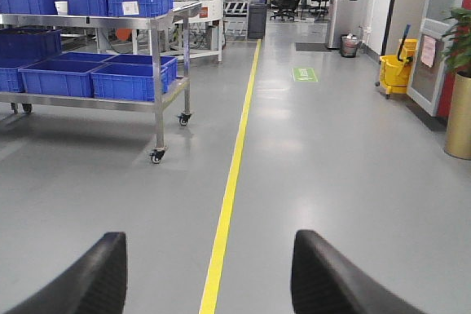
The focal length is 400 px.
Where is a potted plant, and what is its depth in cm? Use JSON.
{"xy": [457, 55], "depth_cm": 260.2}
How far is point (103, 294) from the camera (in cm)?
9.4
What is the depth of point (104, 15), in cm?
240.1
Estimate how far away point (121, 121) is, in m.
3.262
